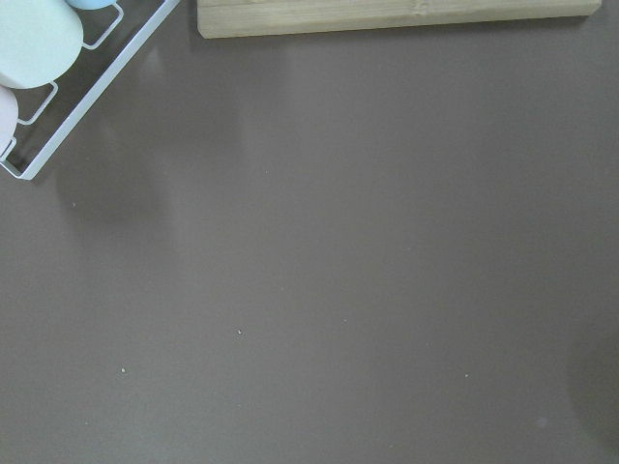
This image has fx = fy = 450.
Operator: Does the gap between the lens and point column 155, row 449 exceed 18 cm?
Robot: yes
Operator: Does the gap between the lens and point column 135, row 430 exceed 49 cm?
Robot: no
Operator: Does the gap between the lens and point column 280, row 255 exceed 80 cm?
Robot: no
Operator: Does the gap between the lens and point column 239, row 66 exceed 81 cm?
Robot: no
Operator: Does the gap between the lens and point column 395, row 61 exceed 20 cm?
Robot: yes
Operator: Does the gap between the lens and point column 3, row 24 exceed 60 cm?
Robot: no
